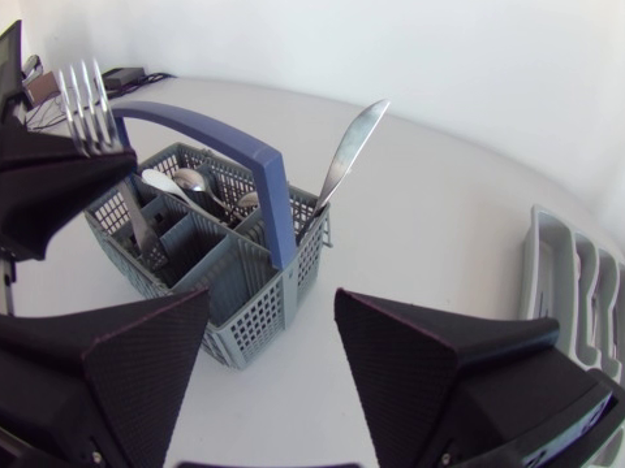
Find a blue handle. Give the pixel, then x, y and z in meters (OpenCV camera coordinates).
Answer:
(250, 159), at (-0.033, -0.041, 0.156)

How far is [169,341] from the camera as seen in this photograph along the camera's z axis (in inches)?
2.84

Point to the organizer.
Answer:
(581, 286)

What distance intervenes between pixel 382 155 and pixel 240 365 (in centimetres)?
43.6

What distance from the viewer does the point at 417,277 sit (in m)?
0.35

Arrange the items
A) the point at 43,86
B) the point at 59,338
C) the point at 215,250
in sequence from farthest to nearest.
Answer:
the point at 43,86 → the point at 215,250 → the point at 59,338

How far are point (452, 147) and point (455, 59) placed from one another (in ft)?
0.64

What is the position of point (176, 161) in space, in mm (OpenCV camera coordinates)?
(-171, -91, 338)

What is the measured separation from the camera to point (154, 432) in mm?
58

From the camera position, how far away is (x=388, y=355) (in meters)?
0.08

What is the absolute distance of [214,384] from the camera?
258 millimetres

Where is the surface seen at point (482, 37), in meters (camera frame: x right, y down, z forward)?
(0.364, -0.388, 0.429)

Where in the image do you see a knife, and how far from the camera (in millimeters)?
(347, 148), 241 millimeters

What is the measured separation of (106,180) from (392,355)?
145mm

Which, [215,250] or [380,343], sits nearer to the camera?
[380,343]

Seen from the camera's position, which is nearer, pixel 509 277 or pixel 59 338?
pixel 59 338

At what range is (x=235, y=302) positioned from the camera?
0.897 feet

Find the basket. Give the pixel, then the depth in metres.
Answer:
[223,265], 0.249 metres

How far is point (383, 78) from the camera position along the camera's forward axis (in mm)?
606

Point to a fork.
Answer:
(85,105)

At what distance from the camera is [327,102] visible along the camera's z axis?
685mm

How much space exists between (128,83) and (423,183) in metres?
1.02
